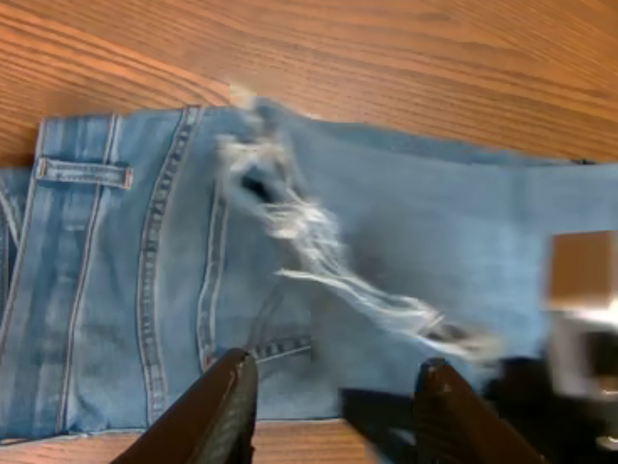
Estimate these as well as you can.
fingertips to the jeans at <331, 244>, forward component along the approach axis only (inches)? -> 10.2 inches.
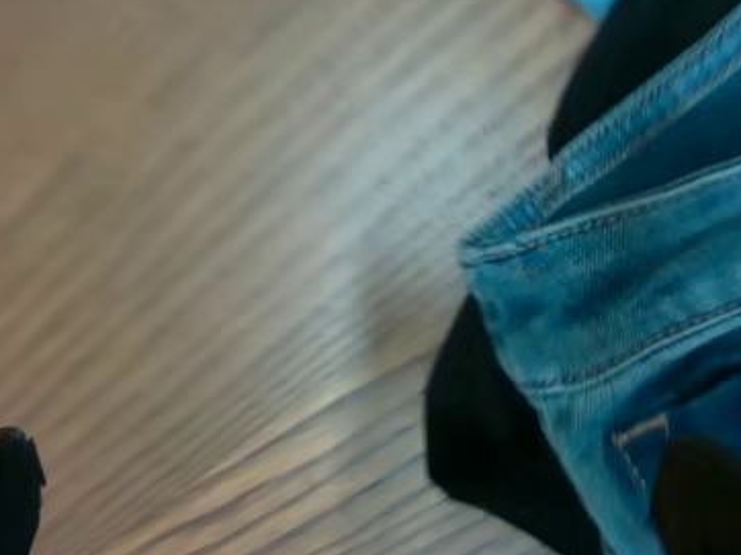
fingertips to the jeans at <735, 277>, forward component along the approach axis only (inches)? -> 2.1 inches.
